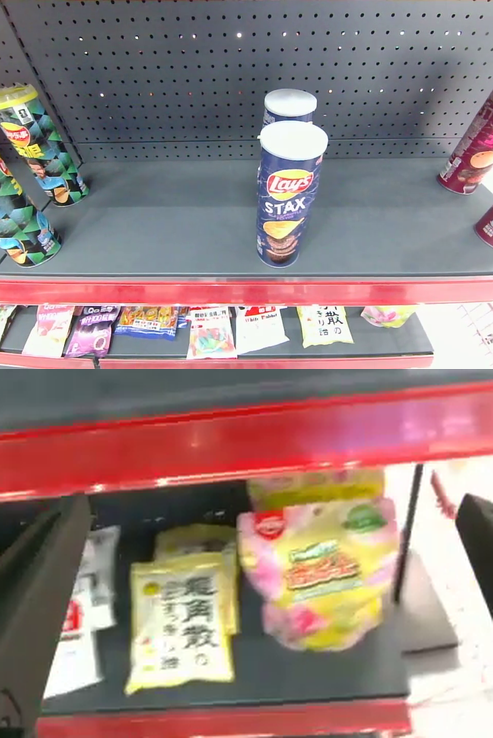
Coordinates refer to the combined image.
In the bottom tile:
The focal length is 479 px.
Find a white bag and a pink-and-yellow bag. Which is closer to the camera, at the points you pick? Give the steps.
White bag: at (185, 620), depth ≈ 63.7 cm
Pink-and-yellow bag: at (324, 569), depth ≈ 53.5 cm
Depths: 53.5 < 63.7
Closer: pink-and-yellow bag
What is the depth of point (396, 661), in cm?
61.0
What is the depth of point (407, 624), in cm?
113.8
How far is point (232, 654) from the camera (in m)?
0.627
